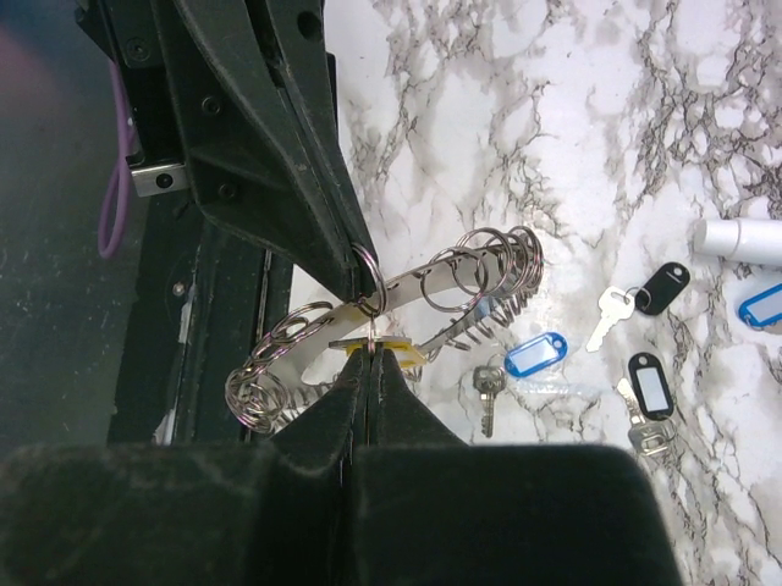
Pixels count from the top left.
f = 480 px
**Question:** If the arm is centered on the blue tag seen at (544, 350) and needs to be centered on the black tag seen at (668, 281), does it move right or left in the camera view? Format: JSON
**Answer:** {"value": "right"}

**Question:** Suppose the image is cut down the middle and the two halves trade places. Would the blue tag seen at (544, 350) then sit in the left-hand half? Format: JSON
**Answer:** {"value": "yes"}

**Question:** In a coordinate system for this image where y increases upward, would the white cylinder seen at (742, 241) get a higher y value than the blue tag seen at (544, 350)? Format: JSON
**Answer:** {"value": "yes"}

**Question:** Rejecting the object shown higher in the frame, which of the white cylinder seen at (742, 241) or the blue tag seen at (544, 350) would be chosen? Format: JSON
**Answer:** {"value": "the blue tag"}

